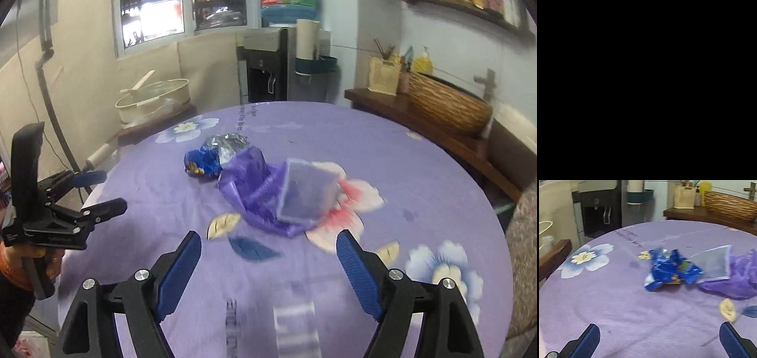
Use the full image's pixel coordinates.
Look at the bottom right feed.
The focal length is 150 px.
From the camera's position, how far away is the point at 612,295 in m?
0.23

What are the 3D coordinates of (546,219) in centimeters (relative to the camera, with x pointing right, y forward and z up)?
(-57.0, 66.9, 28.5)

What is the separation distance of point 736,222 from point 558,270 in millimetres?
831

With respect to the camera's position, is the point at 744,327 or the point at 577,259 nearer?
the point at 744,327

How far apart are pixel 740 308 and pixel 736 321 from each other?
0.03m

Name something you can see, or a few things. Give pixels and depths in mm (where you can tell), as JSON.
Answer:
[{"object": "purple bag", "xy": [740, 278], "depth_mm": 199}, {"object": "clear flat packet", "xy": [715, 263]}, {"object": "crumpled blue wrapper", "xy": [671, 270], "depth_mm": 228}]

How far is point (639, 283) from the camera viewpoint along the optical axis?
259mm

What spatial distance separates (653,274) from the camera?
223mm

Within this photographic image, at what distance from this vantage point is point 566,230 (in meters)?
0.81

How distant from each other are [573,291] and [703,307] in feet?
0.72

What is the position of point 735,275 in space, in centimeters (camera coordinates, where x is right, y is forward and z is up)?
(13.4, 20.2, -0.8)

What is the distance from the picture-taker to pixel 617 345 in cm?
15.9

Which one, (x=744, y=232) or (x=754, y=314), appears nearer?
(x=754, y=314)

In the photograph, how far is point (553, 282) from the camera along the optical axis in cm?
26.1

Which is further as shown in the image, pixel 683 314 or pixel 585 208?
pixel 585 208

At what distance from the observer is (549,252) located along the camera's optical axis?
354 millimetres

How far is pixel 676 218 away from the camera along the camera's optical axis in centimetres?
84.9

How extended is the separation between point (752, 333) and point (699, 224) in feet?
1.61
